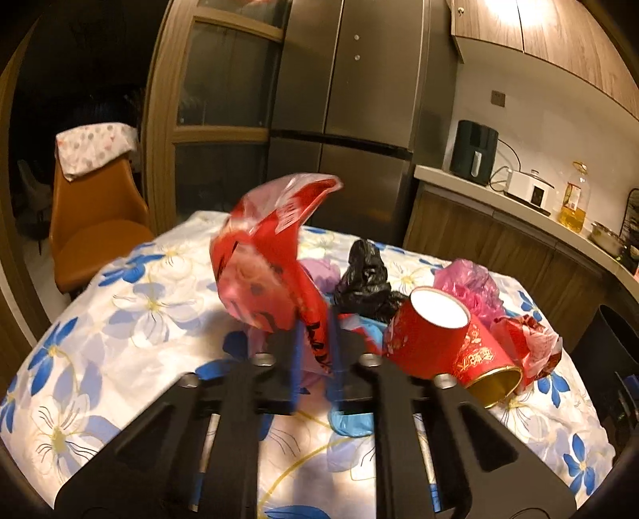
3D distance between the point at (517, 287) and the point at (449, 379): 0.55 m
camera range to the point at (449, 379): 0.06 m
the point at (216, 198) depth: 1.14 m
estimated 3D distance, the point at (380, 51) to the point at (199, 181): 0.96 m
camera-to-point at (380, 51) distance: 0.64 m
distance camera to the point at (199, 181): 1.01 m
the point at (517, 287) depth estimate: 0.42 m
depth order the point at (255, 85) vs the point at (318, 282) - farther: the point at (255, 85)
